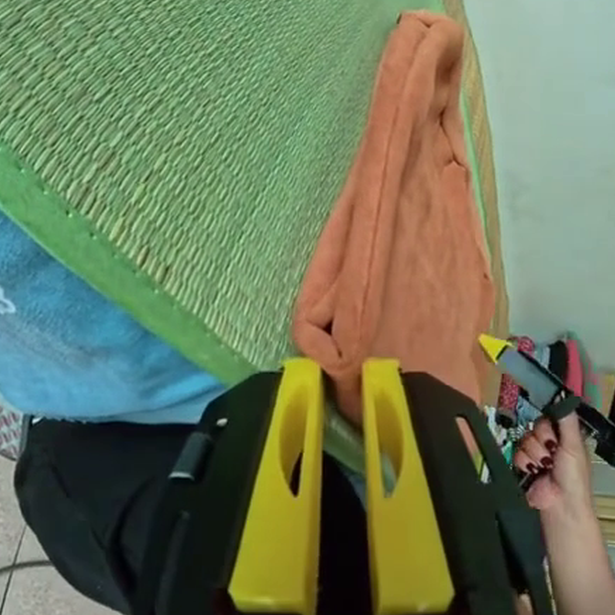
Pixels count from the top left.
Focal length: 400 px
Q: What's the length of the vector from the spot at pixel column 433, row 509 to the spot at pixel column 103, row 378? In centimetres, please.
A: Roughly 14.3 cm
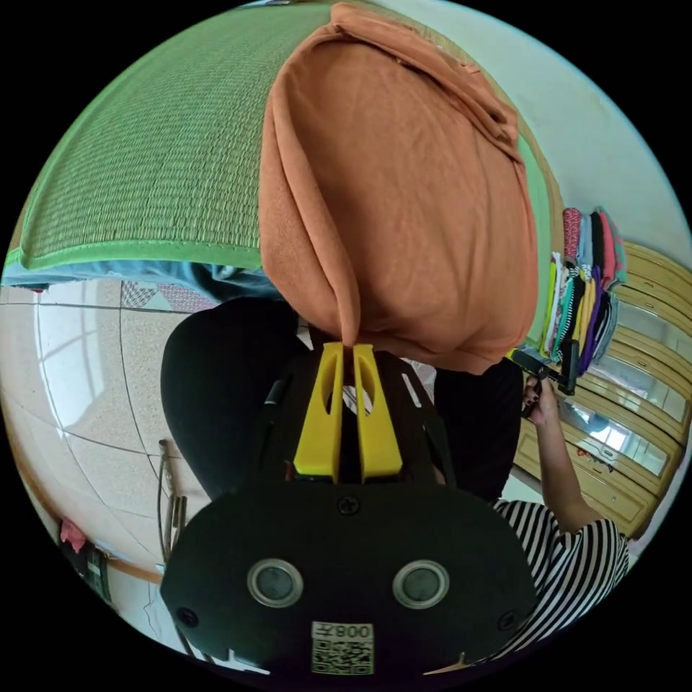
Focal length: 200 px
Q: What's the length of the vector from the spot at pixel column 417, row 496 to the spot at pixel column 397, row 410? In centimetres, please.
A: Roughly 3.7 cm
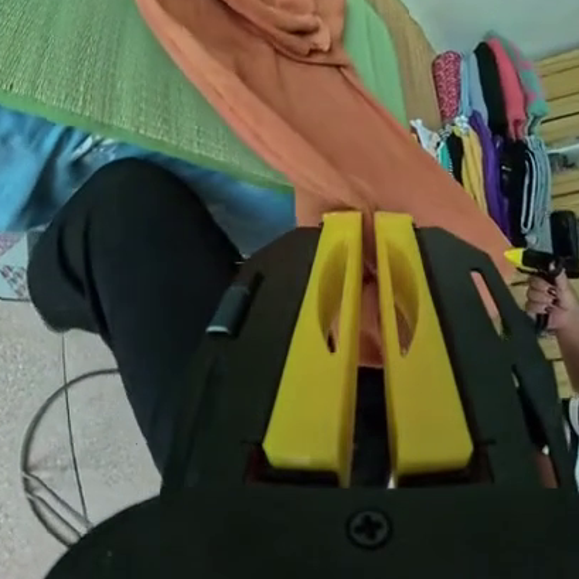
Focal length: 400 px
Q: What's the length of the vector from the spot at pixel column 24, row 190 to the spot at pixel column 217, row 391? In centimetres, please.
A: Roughly 39.1 cm
